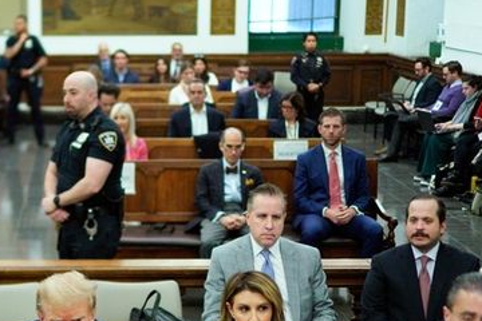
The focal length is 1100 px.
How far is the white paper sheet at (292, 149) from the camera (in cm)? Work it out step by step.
Edge pixels: (272, 149), (308, 149)
Physical span ≈ 29.7 cm
Span in pixels = 308 − 272 = 36 px
Depth = focal length × physical span ÷ span in pixels = 1100 × 29.7 ÷ 36 = 907.5 cm
